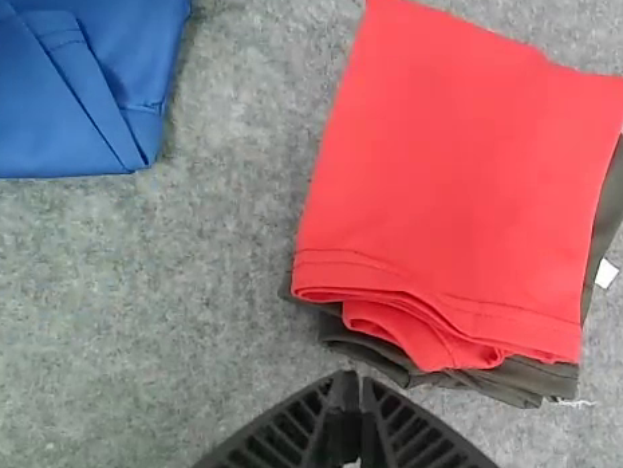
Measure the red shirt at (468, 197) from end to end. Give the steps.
True size: about 18.6 cm
Edge pixels: (407, 386), (519, 43)
Size in the image = sqrt((519 - 407)^2 + (386 - 43)^2) = 361 px
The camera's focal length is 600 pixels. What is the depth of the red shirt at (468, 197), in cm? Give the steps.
Depth = focal length * true size / size in the image = 600 * 18.6 / 361 = 30.9 cm
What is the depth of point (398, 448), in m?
0.109
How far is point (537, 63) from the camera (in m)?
0.312
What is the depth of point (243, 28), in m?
0.294
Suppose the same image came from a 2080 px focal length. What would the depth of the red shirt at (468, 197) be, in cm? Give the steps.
Depth = focal length * true size / size in the image = 2080 * 18.6 / 361 = 107.2 cm
